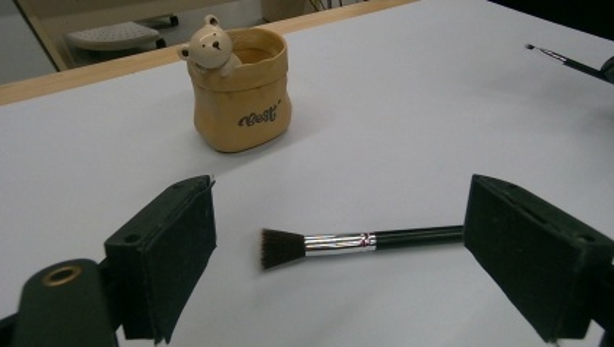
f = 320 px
Guess how far the point at (28,169) is from the lens.
10.0 inches
Range to the point at (449,51)?
16.5 inches
how far past the point at (488,318) is the point at (190,132), depth-wise
4.4 inches
Guess how far the point at (533,49) is from the lens.
16.8 inches
Between the point at (509,133) and the point at (139,193), which is at greater depth?
The point at (509,133)
Please determine how far apart the point at (139,193) and the point at (533,49) are.
20.1 inches
